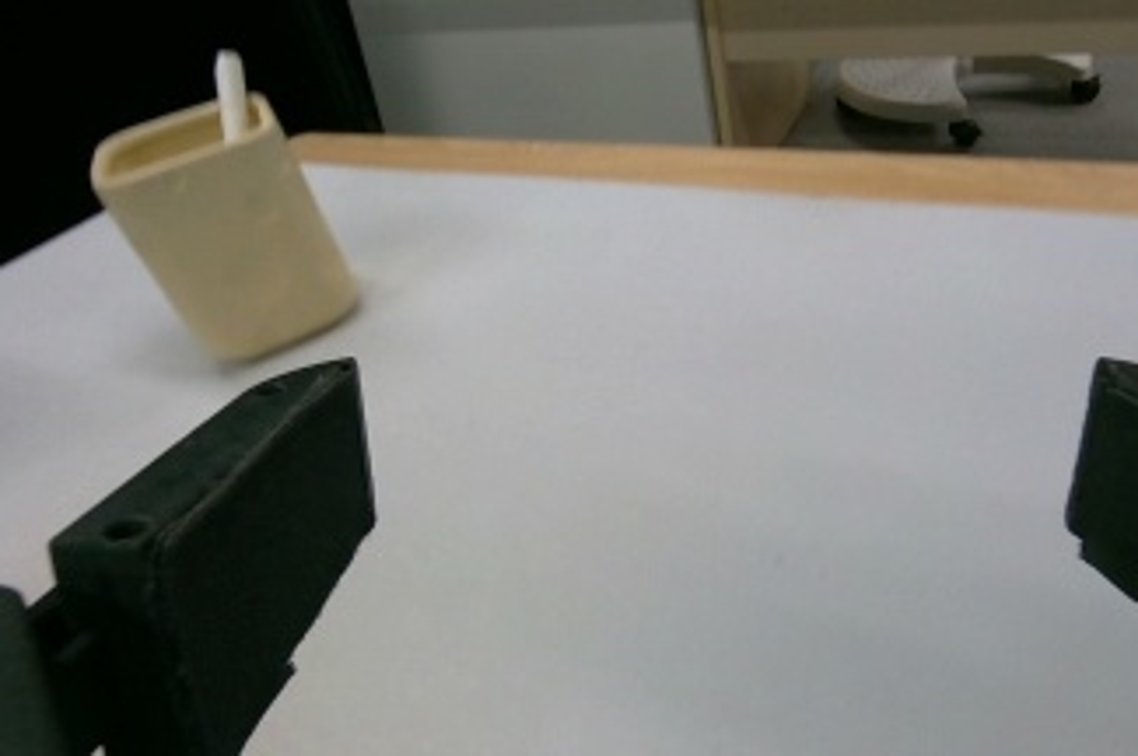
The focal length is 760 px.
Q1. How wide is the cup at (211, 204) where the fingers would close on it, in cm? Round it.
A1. Somewhere near 8 centimeters.

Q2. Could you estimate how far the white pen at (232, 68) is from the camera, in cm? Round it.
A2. Looks like 39 centimeters.

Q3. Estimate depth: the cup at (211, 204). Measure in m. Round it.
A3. 0.34 meters.

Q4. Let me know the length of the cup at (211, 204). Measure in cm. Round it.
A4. Approximately 13 centimeters.

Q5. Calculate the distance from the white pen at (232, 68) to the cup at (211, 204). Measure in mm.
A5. approx 89 millimeters

